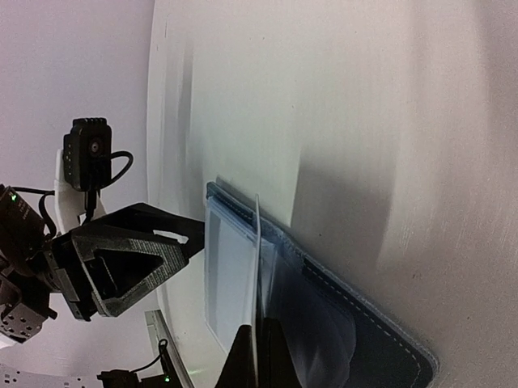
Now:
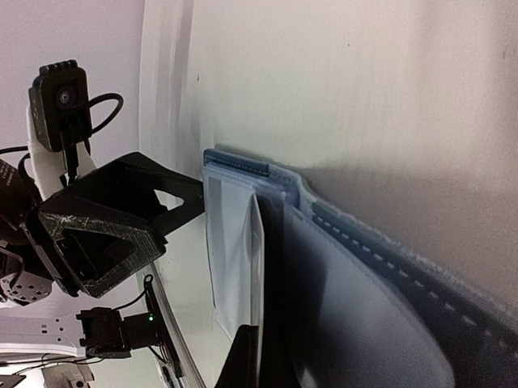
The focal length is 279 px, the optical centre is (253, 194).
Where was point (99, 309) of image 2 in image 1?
[118, 371]
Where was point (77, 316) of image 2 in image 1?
[98, 376]
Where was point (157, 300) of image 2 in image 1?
[172, 362]
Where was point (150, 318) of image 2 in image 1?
[167, 380]
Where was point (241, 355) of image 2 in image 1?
on the gripper
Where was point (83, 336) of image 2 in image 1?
out of view
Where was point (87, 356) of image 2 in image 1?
out of view
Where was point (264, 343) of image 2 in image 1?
on the gripper
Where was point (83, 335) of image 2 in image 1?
out of view
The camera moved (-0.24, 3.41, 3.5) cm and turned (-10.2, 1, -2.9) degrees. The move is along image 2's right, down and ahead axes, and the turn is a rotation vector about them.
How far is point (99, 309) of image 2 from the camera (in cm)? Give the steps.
In image 1: (118, 371)
Lens distortion: too large to triangulate
Estimated depth ≈ 40.6 cm
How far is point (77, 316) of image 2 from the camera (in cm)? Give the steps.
In image 1: (98, 376)
Lens distortion: too large to triangulate
Estimated depth ≈ 36.9 cm
